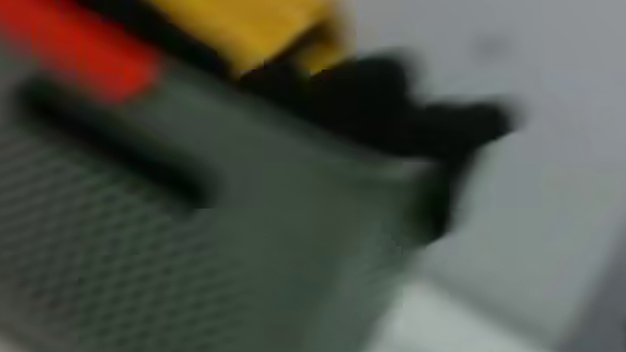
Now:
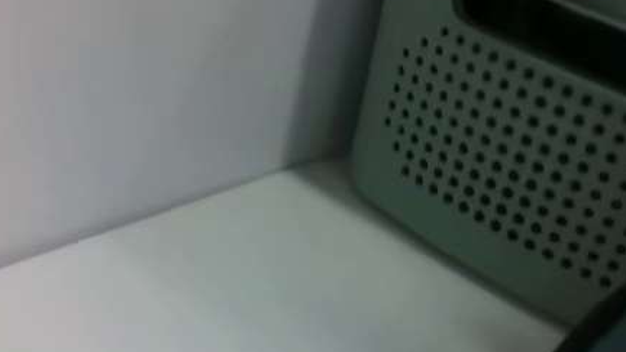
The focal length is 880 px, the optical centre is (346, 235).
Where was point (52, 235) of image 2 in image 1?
out of view
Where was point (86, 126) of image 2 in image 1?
out of view
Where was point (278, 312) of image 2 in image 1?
out of view
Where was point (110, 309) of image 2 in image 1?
out of view
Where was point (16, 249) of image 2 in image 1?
out of view
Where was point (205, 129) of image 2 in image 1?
out of view
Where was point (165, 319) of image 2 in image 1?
out of view
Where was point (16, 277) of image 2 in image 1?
out of view
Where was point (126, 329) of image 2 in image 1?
out of view
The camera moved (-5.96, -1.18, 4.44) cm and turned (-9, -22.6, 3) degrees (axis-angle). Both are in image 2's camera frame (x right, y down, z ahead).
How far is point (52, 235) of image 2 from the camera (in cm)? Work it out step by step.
Match in image 1: out of view, so can't triangulate
Estimated depth ≈ 40.5 cm
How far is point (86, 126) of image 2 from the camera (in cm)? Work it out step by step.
Match in image 1: out of view, so can't triangulate
Estimated depth ≈ 38.7 cm
